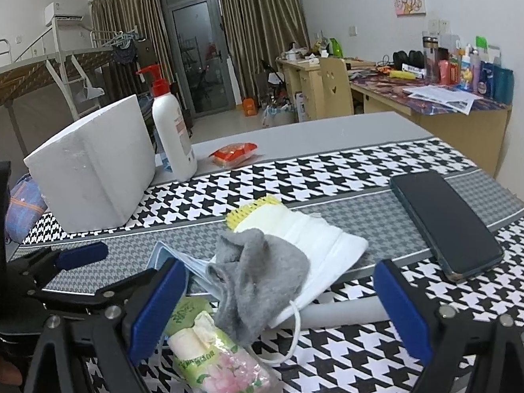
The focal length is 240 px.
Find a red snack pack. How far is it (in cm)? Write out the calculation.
Location: (235, 152)
Endpoints: (215, 164), (255, 144)
Span in the image = sqrt((255 - 215)^2 + (164 - 144)^2) = 45 px
Real span ≈ 7.9 cm
Distance from the camera = focal length * real span / span in the image = 240 * 7.9 / 45 = 42.1 cm
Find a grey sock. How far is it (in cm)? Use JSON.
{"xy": [259, 272], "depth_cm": 16.3}
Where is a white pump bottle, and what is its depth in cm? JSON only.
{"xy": [171, 136], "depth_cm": 34.5}
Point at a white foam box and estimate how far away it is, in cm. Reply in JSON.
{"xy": [92, 176], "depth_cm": 25.4}
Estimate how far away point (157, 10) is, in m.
2.57
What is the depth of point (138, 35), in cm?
263.9
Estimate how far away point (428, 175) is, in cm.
27.5
